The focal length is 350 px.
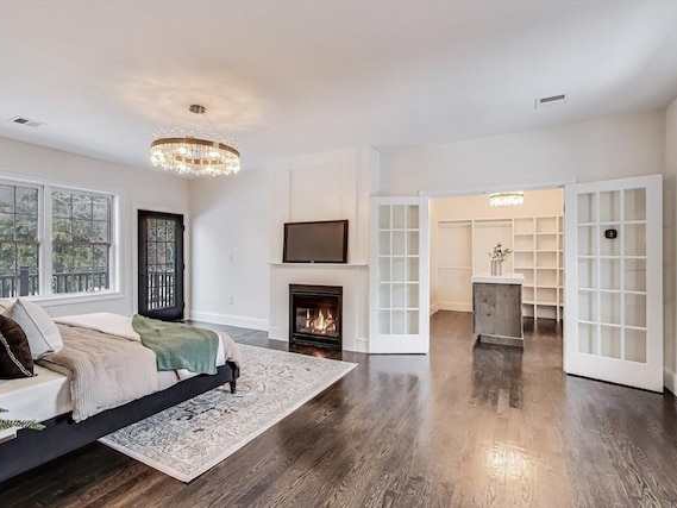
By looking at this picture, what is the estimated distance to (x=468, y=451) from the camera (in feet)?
7.67

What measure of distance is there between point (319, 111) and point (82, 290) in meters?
4.65

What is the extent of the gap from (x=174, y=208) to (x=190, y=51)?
15.0 feet

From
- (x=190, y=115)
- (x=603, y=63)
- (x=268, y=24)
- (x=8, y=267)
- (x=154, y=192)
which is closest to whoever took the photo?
(x=268, y=24)

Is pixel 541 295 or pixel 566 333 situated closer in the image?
pixel 566 333

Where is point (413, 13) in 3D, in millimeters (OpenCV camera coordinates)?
(459, -1477, 2181)

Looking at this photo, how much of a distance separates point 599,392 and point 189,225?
6.69m

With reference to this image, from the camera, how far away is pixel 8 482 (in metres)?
1.96

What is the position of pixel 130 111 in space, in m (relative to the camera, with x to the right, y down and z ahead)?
(-2.15, -1.48, 3.62)

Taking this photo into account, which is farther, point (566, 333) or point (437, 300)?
point (437, 300)

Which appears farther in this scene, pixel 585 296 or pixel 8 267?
pixel 8 267

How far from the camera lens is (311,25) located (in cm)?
229

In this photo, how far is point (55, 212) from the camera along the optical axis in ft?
16.8

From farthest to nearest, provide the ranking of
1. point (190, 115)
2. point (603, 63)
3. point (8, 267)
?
1. point (8, 267)
2. point (190, 115)
3. point (603, 63)

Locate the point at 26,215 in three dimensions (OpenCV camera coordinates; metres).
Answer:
(-4.32, -0.53, 4.84)

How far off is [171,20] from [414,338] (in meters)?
4.15

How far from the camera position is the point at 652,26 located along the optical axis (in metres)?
2.33

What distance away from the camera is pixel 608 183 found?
11.9ft

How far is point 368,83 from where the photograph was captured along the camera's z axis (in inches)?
121

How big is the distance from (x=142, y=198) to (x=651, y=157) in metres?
7.04

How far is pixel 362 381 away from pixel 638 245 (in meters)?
3.05

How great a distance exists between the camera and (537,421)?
2.76 meters

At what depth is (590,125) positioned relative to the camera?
3.91m
